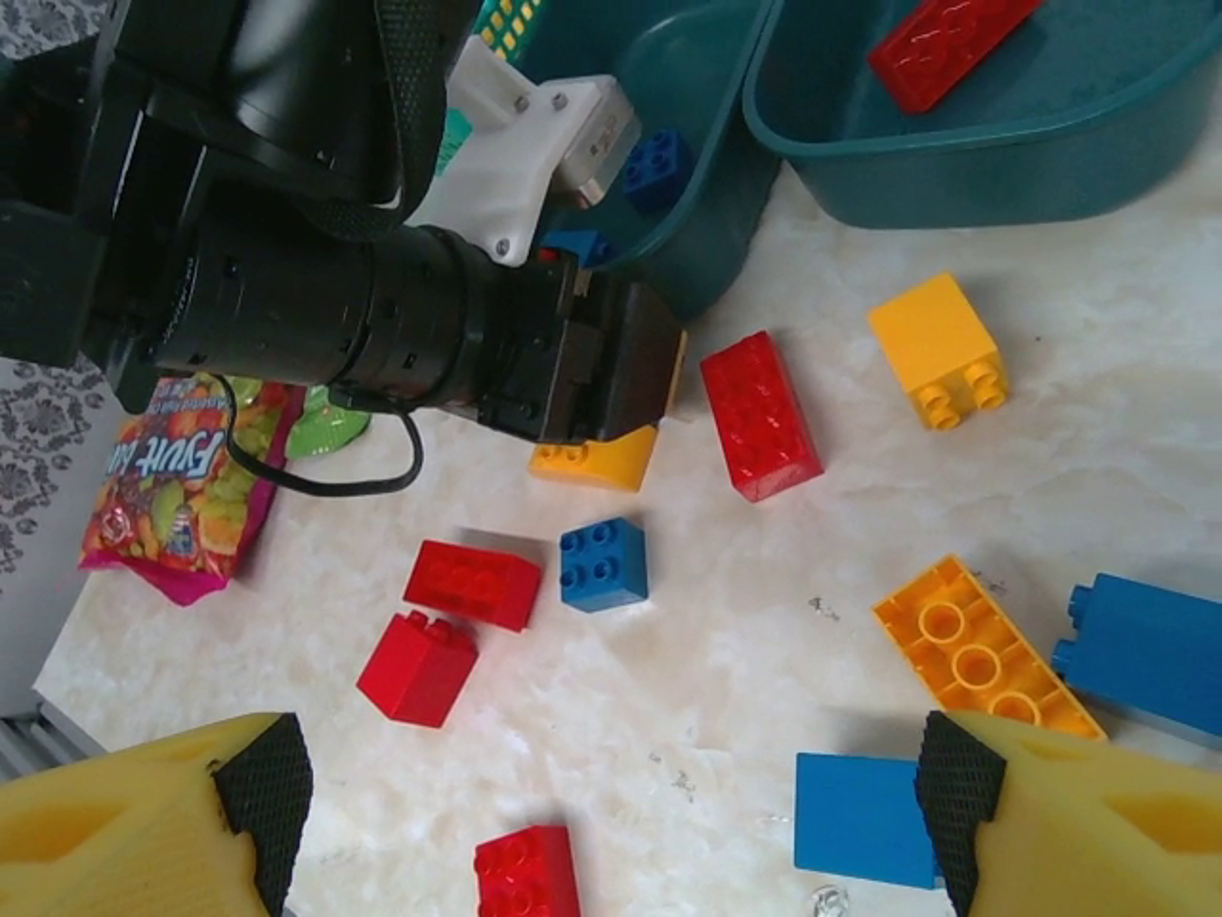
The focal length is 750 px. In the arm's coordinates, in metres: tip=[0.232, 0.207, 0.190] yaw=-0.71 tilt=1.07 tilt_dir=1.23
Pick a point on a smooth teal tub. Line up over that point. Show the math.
Smooth teal tub: pixel (736, 191)
Spot straight below the gripper: (944, 826)
Offset right in the image ≈ -0.023 m
Offset up in the image ≈ 0.248 m
Image right, in the arm's axes = (cos(yaw), sin(yaw)) = (cos(-0.71), sin(-0.71)) = (0.758, -0.652)
Image up, in the arm's axes = (-sin(yaw), cos(yaw)) = (0.652, 0.758)
Move = offset right × image right + offset up × image up = -0.023 × (0.758, -0.652) + 0.248 × (0.652, 0.758) = (0.144, 0.203) m
Target = tip + move = (0.232, 0.207) + (0.144, 0.203) = (0.376, 0.410) m
Length of the move = √(0.144² + 0.203²) = 0.249 m
Lined up to begin with (within 0.02 m)? 0.249 ≥ 0.02, so no
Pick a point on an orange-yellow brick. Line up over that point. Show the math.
Orange-yellow brick: pixel (596, 461)
Spot straight below the gripper: (944, 826)
Offset right in the image ≈ -0.112 m
Offset up in the image ≈ 0.152 m
Image right, in the arm's axes = (cos(yaw), sin(yaw)) = (cos(-0.71), sin(-0.71)) = (0.758, -0.652)
Image up, in the arm's axes = (-sin(yaw), cos(yaw)) = (0.652, 0.758)
Move = offset right × image right + offset up × image up = -0.112 × (0.758, -0.652) + 0.152 × (0.652, 0.758) = (0.014, 0.188) m
Target = tip + move = (0.232, 0.207) + (0.014, 0.188) = (0.246, 0.395) m
Length of the move = √(0.014² + 0.188²) = 0.189 m
Lined up to begin with (within 0.02 m)? 0.189 ≥ 0.02, so no
